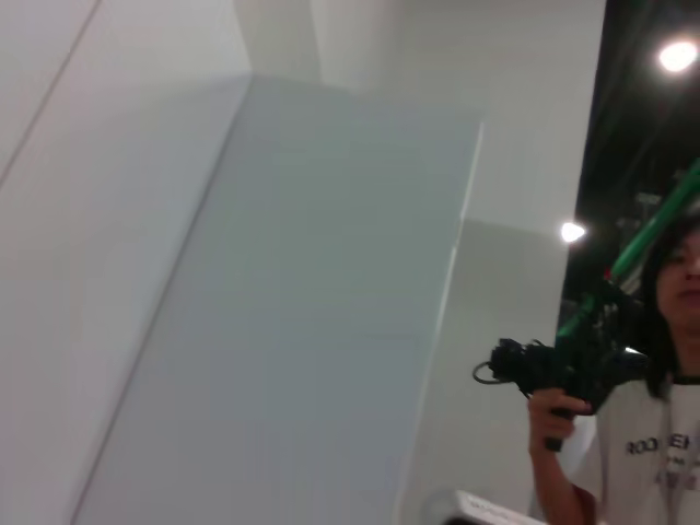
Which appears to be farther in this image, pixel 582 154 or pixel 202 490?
pixel 582 154

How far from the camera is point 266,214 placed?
1009mm

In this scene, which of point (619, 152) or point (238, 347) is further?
point (619, 152)

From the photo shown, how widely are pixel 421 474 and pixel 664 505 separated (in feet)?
2.764

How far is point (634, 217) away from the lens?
420.8cm

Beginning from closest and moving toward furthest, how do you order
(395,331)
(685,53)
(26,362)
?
1. (26,362)
2. (395,331)
3. (685,53)

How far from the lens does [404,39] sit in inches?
92.23

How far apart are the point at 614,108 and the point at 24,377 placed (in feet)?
12.779

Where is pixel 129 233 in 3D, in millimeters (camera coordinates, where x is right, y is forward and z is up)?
(-266, 835, 40)

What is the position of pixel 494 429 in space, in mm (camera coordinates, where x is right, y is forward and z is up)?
(403, 1770, -433)

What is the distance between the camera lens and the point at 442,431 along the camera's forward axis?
177.8 cm

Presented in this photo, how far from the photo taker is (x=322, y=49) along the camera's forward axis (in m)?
1.587

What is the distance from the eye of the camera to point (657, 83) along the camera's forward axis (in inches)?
143.77

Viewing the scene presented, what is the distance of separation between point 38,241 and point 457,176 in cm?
60.2

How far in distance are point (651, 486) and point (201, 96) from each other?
2.858ft

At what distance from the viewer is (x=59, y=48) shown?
63.1 cm

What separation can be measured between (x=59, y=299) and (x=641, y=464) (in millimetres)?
872

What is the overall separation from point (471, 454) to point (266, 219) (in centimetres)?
103.6

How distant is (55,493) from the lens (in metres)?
0.795

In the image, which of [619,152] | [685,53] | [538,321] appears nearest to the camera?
[538,321]

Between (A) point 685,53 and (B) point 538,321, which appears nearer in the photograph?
(B) point 538,321

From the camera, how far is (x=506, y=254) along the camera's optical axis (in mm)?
1979

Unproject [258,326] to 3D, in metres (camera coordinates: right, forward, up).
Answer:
(-0.118, 0.936, -0.086)
